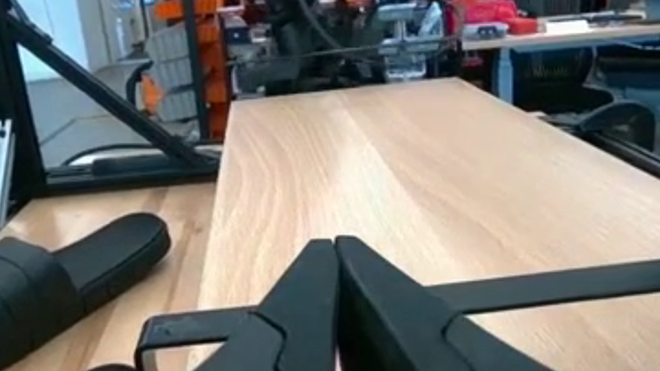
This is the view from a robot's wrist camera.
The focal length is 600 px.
### distance from camera to the point at (x=81, y=169) in centimetres? Round it.
Approximately 74 cm.

### Which object has the greater depth, the point at (x=510, y=6) or the point at (x=384, y=327)?
The farther one is the point at (x=510, y=6).

### is the camera less than 400 cm away from the point at (x=171, y=28)
Return a boolean.
true

### what depth is the point at (x=539, y=68) at
Measure in centimetres. Round it.
235 cm from the camera.

### For this photo, is the point at (x=176, y=142) or the point at (x=321, y=292) closer to the camera?
I'd say the point at (x=321, y=292).

